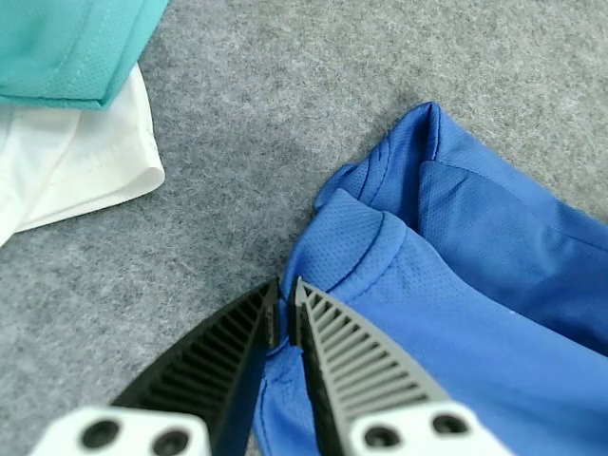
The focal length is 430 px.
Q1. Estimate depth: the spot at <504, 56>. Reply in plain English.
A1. The spot at <504, 56> sits 0.205 m from the camera.

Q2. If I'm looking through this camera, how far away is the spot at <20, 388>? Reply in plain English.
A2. From the viewpoint of this photo, the spot at <20, 388> is 0.142 m away.

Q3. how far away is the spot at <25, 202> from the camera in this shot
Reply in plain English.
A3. The distance from the camera to the spot at <25, 202> is 0.140 m.

